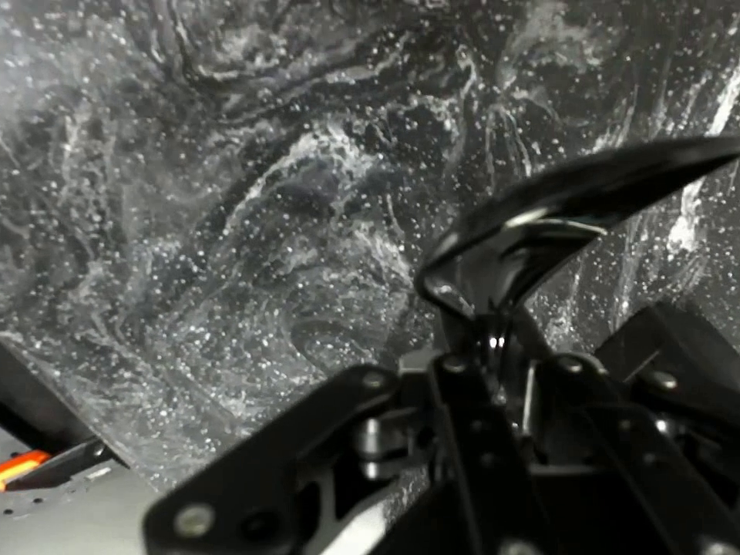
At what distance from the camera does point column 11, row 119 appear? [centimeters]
17.8 centimeters
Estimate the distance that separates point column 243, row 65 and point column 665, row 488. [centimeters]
16.1 centimeters
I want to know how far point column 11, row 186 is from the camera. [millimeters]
191 millimeters
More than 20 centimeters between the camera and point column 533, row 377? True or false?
false
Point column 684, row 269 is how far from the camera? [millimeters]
258 millimeters
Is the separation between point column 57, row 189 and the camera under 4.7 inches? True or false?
false
